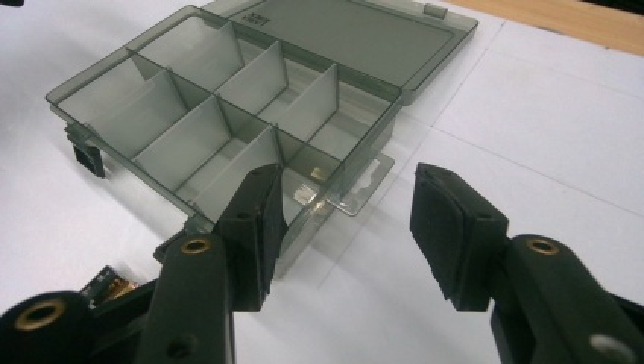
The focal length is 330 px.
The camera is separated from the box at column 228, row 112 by 21.1 centimetres.
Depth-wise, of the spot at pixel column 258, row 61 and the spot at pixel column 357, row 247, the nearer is the spot at pixel column 357, row 247.
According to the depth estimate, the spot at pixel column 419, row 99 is 24.8 centimetres from the camera.
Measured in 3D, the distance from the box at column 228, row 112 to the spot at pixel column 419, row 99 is 14.0 centimetres.
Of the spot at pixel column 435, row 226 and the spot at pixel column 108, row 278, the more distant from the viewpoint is the spot at pixel column 108, row 278.
